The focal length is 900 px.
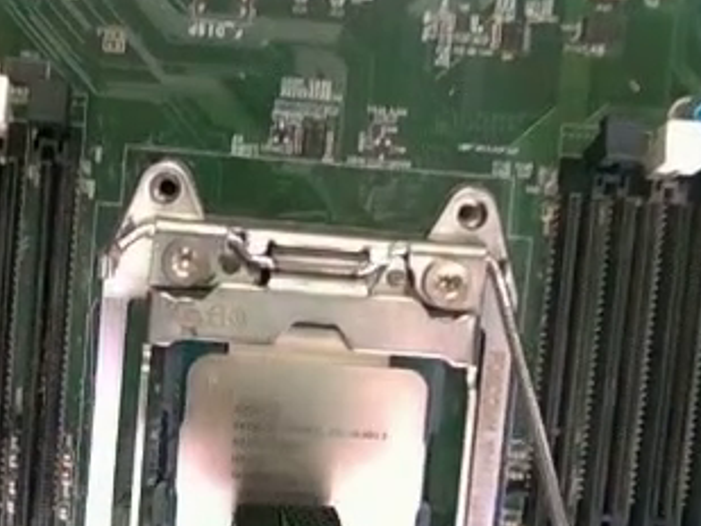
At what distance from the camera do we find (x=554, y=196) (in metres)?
0.174

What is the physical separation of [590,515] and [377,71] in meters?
0.093

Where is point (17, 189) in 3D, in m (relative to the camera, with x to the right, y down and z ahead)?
(-0.060, -0.013, 0.156)

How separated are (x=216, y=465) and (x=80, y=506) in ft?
0.092

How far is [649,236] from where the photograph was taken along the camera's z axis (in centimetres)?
17.3

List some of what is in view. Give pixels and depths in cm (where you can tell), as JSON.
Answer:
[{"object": "thin wire lever", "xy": [550, 486]}, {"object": "motherboard", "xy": [255, 30], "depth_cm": 16.2}, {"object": "cpu", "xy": [300, 422], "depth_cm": 16.4}]

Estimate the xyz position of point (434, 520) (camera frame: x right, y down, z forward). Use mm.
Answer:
(15, 48, 174)

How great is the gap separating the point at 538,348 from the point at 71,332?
87mm

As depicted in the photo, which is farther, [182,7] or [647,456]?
[647,456]

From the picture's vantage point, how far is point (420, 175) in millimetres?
170

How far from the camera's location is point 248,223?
0.536 feet

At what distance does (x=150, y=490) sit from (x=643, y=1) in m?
0.129

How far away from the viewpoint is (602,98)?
0.173 metres

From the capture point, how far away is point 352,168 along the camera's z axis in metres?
0.168

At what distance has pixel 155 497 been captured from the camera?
167 mm

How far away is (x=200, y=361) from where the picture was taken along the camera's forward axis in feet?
0.526
